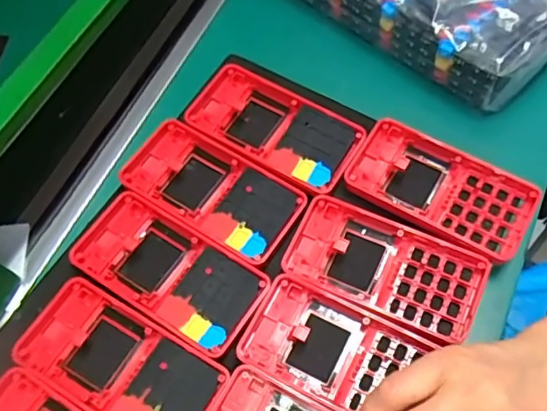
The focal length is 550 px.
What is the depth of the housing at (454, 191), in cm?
37.6
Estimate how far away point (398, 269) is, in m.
0.34
